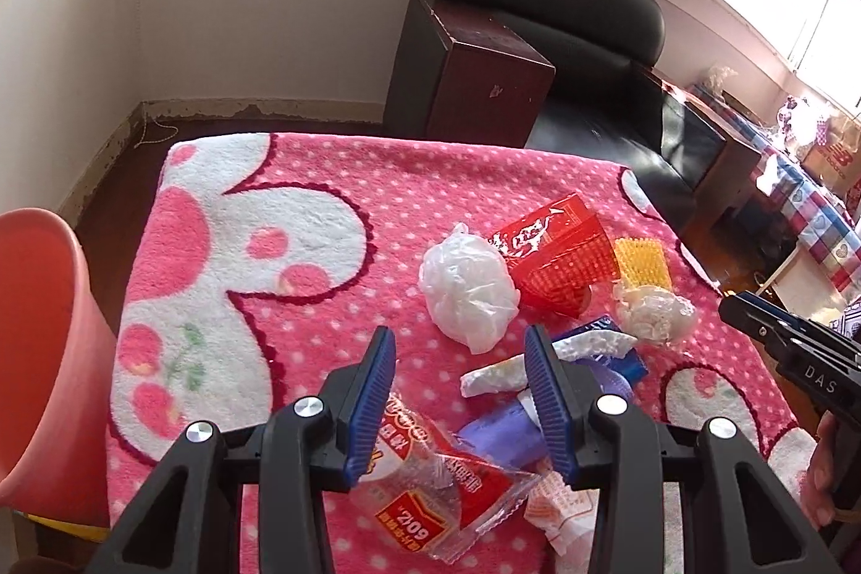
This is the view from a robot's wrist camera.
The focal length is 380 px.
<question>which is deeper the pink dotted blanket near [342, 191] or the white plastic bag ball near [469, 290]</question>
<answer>The pink dotted blanket.</answer>
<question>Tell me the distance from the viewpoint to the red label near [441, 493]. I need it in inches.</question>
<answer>The red label near [441, 493] sits about 5.1 inches away.</answer>
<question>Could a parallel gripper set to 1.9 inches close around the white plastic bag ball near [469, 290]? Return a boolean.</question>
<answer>false</answer>
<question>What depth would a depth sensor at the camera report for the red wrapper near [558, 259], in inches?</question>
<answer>It's about 9.5 inches away.</answer>
